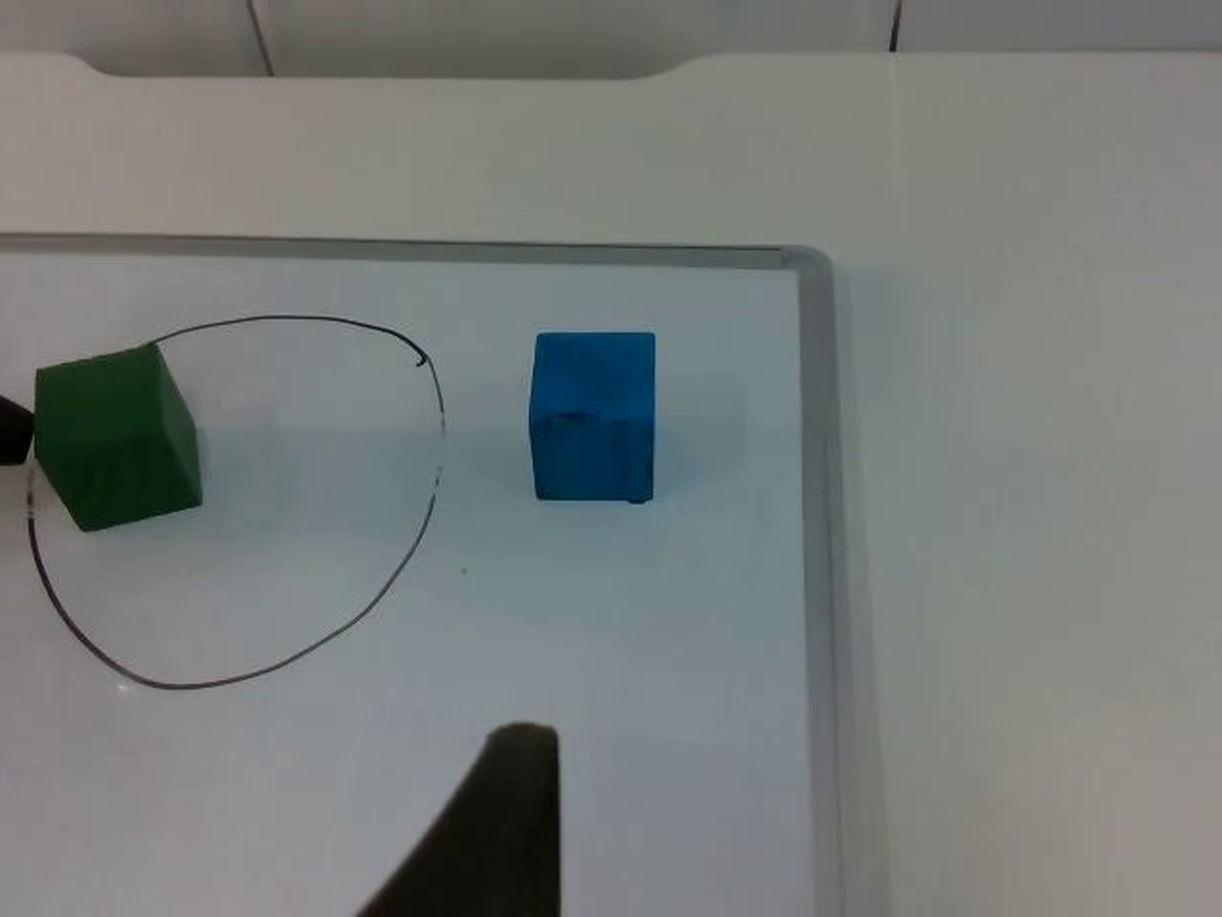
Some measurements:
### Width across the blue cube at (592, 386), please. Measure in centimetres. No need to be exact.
5 cm

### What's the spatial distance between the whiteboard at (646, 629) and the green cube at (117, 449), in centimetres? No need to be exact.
22 cm

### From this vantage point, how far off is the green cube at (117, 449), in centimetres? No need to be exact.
45 cm

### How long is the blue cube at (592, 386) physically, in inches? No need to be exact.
3 in

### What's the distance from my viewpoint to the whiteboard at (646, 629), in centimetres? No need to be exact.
44 cm

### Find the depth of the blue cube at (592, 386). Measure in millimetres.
457 mm

